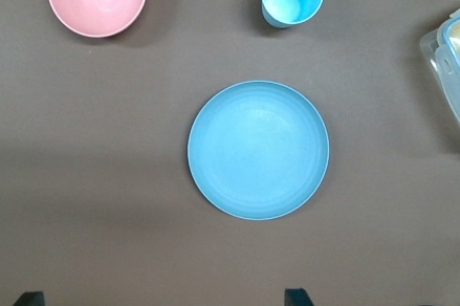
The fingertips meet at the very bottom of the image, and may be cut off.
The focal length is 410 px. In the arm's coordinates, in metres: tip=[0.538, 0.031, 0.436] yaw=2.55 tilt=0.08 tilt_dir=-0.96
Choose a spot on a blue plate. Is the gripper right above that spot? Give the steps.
Blue plate: pixel (259, 150)
Where the gripper would land: (206, 162)
Gap right in the image ≈ 0.077 m
Gap up in the image ≈ 0.017 m
Image right, in the arm's axes = (cos(yaw), sin(yaw)) = (cos(2.55), sin(2.55)) = (-0.830, 0.558)
Image up, in the arm's axes = (-sin(yaw), cos(yaw)) = (-0.558, -0.830)
Move = gap right × image right + gap up × image up = 0.077 × (-0.830, 0.558) + 0.017 × (-0.558, -0.830) = (-0.073, 0.029) m
Target = tip + move = (0.538, 0.031) + (-0.073, 0.029) = (0.465, 0.060) m
Distance to move = √((-0.073)² + 0.029²) = 0.079 m
Lined up (within 0.02 m)? 0.079 ≥ 0.02, so no
